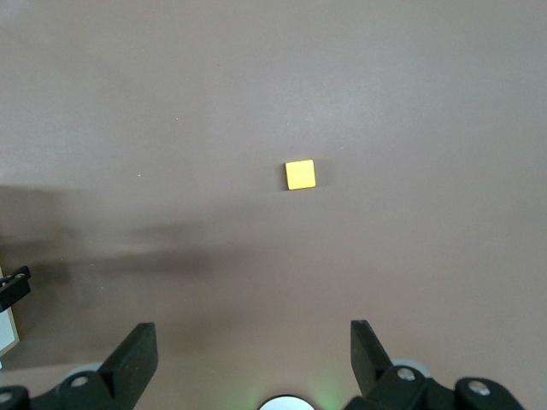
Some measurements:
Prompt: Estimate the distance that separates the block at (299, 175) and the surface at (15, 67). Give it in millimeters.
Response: 585 mm

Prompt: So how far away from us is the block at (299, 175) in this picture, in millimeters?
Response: 632 mm

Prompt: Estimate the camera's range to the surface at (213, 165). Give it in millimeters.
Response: 659 mm

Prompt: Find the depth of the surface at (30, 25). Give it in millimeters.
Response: 619 mm

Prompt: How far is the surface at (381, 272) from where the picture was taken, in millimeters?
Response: 692 mm

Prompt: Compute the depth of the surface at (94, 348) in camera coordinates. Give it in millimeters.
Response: 729 mm

